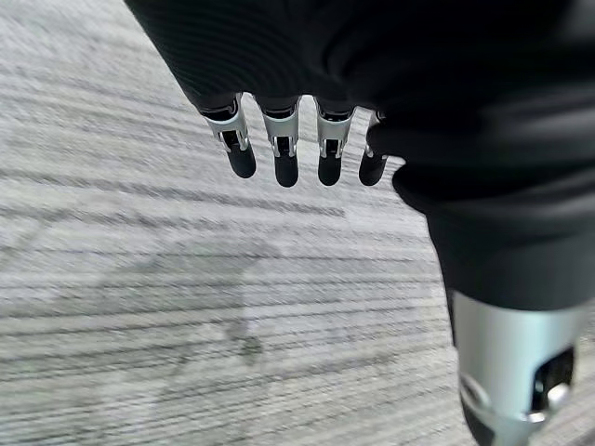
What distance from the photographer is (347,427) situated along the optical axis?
0.627 feet

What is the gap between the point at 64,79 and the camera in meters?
0.187

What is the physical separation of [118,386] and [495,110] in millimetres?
179

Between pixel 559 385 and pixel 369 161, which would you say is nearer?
pixel 559 385

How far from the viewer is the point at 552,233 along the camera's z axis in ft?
0.160

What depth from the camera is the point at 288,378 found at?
184 millimetres

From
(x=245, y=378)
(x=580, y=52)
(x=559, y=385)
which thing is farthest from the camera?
(x=245, y=378)

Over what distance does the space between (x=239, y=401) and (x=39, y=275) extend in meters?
0.122

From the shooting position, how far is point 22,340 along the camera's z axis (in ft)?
0.428

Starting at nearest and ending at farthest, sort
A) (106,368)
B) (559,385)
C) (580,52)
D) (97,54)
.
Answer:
(580,52) → (559,385) → (106,368) → (97,54)

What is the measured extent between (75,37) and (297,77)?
22.7 centimetres

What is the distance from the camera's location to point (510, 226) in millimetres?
50

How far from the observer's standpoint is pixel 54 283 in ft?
0.473

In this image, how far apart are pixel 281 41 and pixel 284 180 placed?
111 mm

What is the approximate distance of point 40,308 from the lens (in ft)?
0.452

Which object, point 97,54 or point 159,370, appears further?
point 97,54

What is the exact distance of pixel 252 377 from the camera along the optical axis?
17.4cm

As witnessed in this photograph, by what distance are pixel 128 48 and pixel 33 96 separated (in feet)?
0.270

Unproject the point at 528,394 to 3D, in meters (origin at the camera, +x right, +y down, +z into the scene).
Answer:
(0.048, 0.033, 0.061)

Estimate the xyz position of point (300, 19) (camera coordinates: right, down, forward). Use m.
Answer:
(-0.001, -0.043, 0.057)

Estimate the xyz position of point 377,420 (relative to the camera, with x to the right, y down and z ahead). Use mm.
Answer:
(52, 126, 204)

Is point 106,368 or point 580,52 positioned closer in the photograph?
point 580,52

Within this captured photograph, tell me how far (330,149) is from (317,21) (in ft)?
0.335
